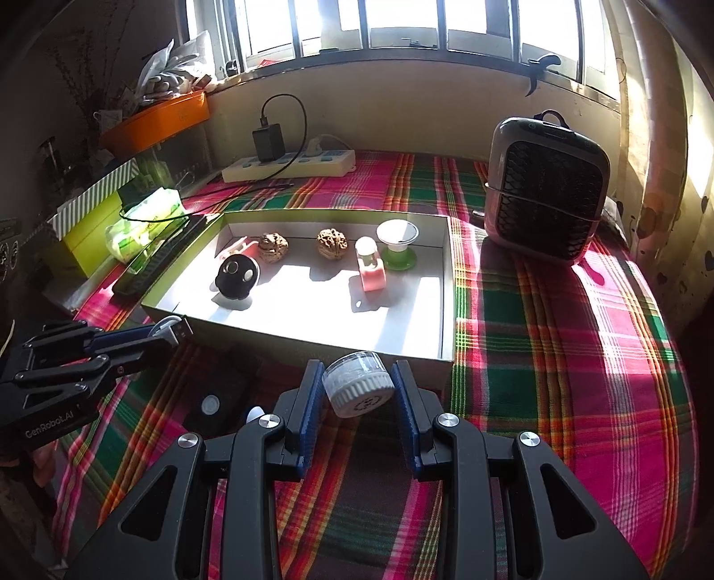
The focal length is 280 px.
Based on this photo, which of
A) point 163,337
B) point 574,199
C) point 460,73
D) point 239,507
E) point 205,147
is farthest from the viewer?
point 205,147

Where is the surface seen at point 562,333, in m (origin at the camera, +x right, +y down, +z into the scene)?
(0.166, 0.028, 0.173)

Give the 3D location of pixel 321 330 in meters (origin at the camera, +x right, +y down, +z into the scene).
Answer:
(-0.024, 0.023, 0.197)

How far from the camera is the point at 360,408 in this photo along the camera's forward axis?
10.6 cm

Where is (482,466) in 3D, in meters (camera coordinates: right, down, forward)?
(0.034, 0.044, 0.057)

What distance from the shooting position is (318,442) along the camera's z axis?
0.14 meters

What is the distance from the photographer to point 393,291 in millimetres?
217

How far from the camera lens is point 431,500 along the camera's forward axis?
0.369 feet

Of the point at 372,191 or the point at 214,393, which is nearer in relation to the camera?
the point at 214,393

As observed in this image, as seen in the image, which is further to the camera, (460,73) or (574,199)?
(460,73)

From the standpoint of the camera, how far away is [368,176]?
1.310 ft

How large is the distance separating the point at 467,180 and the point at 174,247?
1.415 feet

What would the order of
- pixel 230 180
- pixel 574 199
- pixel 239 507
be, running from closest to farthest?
pixel 239 507 < pixel 574 199 < pixel 230 180

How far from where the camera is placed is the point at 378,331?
0.19m

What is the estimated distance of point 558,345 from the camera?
0.545 feet

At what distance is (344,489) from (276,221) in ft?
0.82

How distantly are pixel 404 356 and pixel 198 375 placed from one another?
151 mm

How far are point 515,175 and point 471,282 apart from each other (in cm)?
10.4

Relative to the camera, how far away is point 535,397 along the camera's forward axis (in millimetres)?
143

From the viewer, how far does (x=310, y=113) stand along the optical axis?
18.06 inches

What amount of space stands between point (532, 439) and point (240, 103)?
0.70 metres

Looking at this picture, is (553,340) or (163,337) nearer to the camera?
(163,337)

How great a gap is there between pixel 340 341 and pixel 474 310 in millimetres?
106
